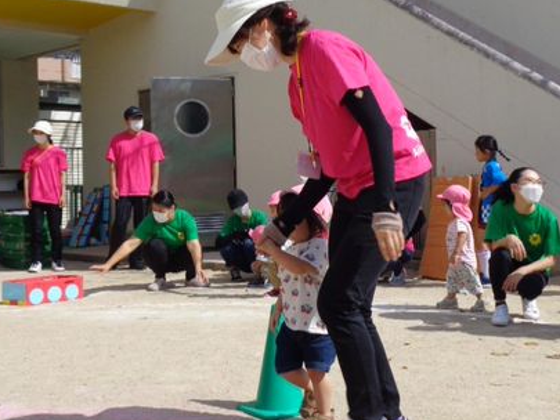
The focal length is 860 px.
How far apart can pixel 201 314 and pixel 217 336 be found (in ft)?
3.75

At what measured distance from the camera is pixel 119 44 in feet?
50.9

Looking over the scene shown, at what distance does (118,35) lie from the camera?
15.5 m

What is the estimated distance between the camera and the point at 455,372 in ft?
16.5

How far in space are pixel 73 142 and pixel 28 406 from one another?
22.1m

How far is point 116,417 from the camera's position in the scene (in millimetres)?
4277

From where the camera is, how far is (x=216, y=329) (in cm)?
662

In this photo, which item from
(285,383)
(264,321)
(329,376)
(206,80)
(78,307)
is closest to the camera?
(285,383)

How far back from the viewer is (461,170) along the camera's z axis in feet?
34.5

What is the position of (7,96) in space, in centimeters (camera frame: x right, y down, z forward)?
(-564, -238, 1826)

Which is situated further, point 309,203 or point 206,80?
point 206,80

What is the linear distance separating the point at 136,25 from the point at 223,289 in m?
7.40

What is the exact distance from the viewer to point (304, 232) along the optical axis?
13.2 ft

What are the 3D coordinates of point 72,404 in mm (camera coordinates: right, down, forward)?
(-1062, 997, 4567)

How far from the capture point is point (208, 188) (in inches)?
526

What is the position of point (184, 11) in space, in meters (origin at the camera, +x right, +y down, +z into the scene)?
(-1.57, -3.27, 14.20)

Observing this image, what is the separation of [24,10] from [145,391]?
36.7ft

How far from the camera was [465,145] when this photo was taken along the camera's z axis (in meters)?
10.5

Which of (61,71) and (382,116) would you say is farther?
(61,71)

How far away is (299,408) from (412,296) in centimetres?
430

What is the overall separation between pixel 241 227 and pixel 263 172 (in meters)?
3.72

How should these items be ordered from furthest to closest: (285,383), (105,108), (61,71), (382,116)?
(61,71), (105,108), (285,383), (382,116)

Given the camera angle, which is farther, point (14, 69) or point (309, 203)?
point (14, 69)
